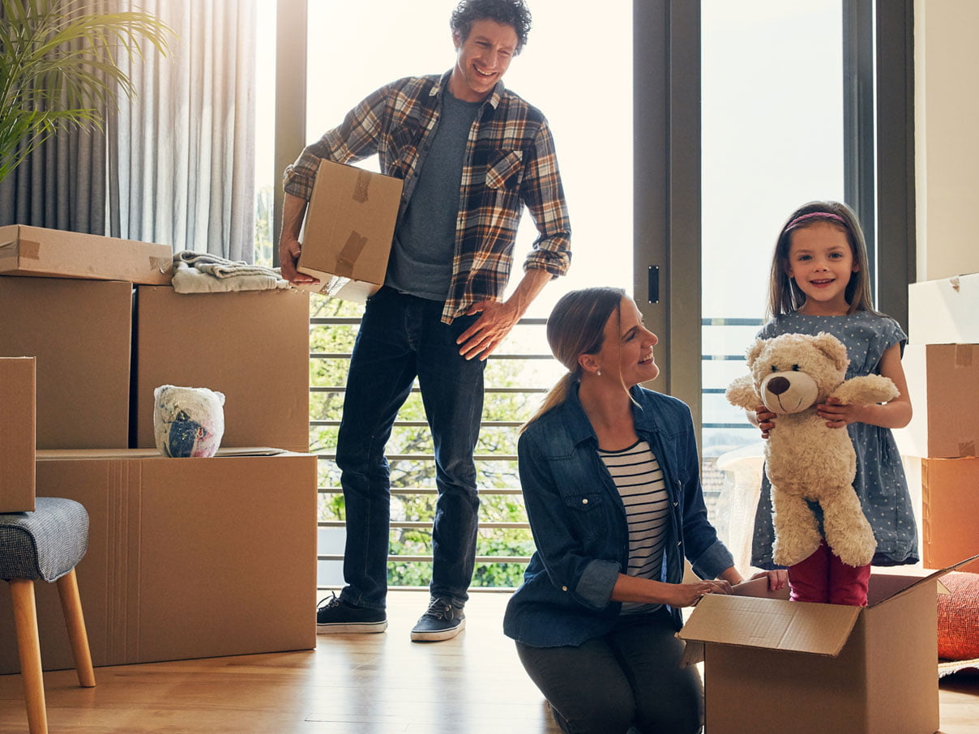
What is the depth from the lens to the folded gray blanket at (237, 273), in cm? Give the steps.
Edge pixels: (171, 280), (288, 281)
Actual span across the view ≈ 29.5 cm
Apparent span = √((288 - 171)² + (281 - 280)²) = 117 px
Focal length ≈ 940 px
Distance from the camera = focal length · actual span / apparent span = 940 · 29.5 / 117 = 237.0 cm
